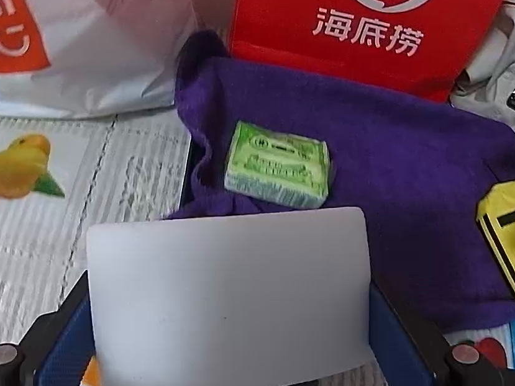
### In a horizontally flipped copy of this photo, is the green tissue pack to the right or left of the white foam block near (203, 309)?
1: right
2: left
2: left

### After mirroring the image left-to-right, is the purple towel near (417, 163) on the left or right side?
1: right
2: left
2: left

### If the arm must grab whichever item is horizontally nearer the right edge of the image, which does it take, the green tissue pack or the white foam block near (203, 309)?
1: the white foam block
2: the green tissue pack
2: the green tissue pack

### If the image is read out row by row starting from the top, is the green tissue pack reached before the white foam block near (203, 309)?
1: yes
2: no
1: yes

